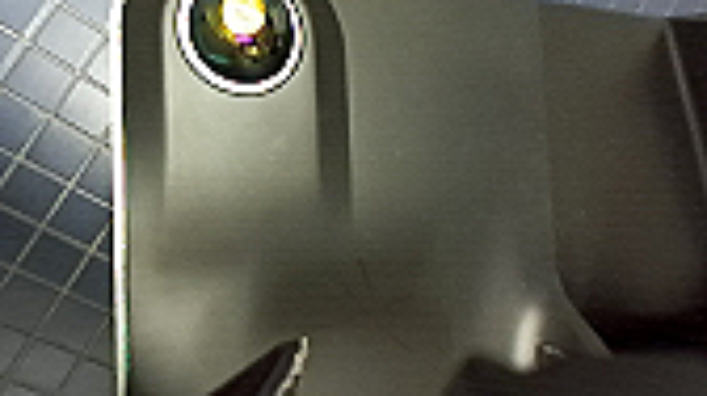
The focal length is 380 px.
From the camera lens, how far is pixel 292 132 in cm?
17.4

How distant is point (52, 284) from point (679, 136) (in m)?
0.61

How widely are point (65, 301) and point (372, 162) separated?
1.351ft

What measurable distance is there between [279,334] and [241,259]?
3.9 centimetres

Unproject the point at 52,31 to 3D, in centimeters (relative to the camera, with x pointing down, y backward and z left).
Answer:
(-18.2, -38.4, 30.4)

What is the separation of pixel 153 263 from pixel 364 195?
3.90 inches

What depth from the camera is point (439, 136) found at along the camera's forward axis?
7.94 inches

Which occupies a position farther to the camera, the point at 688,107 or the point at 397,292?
the point at 688,107

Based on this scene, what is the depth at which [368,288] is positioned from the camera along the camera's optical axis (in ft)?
0.61

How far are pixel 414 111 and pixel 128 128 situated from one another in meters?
0.13

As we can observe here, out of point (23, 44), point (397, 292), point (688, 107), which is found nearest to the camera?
point (397, 292)

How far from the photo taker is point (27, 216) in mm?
393

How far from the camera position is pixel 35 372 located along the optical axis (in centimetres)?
41.3

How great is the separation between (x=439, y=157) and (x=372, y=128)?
4.0 cm

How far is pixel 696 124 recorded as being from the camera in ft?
0.99

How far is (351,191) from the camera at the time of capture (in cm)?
18.6

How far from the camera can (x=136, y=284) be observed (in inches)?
6.17

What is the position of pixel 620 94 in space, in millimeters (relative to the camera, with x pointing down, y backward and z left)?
(-89, -293, -213)

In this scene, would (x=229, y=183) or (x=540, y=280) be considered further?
(x=540, y=280)

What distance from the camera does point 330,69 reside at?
184mm

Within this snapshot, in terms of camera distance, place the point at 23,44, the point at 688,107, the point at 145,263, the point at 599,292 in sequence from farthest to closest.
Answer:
the point at 23,44, the point at 688,107, the point at 599,292, the point at 145,263

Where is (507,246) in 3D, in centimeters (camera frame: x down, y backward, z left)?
(2.1, -20.7, -8.8)

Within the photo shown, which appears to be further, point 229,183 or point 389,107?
point 389,107
